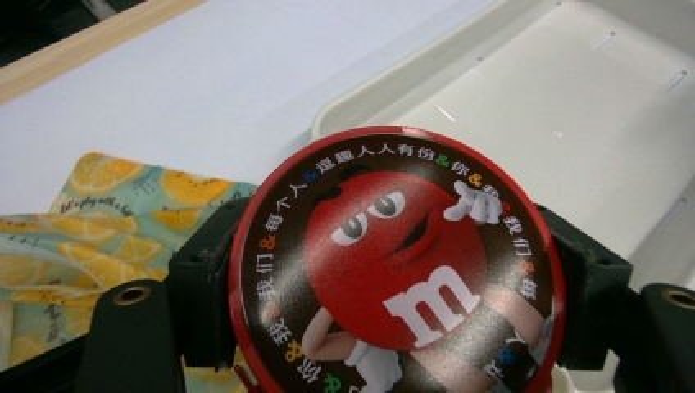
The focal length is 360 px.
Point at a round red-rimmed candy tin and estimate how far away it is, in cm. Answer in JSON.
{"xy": [397, 285], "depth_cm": 7.0}
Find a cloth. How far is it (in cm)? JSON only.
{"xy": [131, 208], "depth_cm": 22.0}
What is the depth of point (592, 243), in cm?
7.5
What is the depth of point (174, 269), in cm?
6.8
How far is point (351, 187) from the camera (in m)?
0.078
